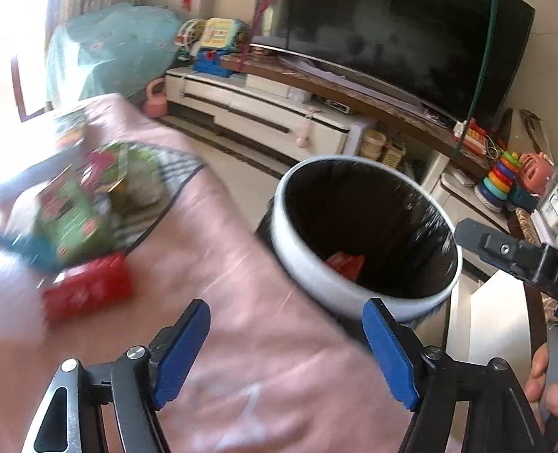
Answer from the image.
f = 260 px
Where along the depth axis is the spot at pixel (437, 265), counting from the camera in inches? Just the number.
9.6

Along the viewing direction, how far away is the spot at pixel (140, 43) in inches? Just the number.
41.2

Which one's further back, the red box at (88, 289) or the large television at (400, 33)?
large television

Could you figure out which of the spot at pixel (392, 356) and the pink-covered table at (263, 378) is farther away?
pink-covered table at (263, 378)

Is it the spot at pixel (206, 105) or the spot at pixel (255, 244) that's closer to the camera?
spot at pixel (255, 244)

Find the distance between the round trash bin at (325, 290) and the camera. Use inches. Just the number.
7.1

